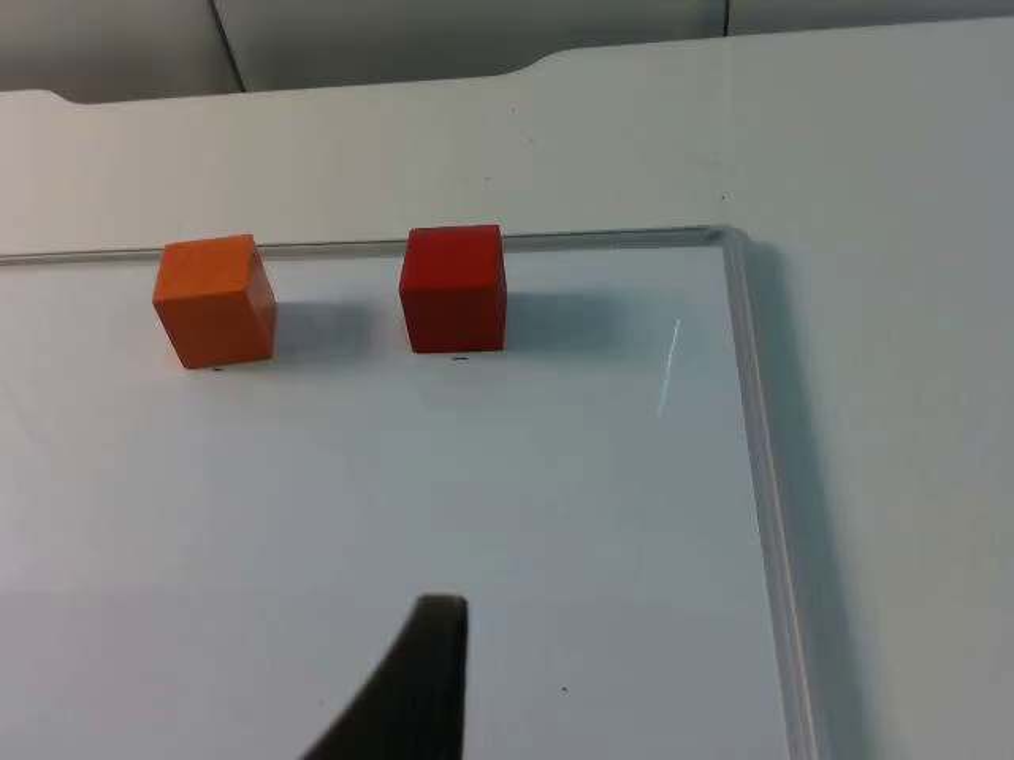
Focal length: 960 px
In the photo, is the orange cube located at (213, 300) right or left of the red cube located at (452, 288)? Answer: left
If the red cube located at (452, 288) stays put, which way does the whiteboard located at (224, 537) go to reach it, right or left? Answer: right
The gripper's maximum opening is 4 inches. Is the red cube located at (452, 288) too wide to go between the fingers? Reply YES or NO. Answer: NO.
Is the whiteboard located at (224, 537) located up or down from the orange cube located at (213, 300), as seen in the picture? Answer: down
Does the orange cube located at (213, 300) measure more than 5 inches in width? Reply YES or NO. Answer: NO.
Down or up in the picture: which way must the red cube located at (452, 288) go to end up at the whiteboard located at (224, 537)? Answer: down
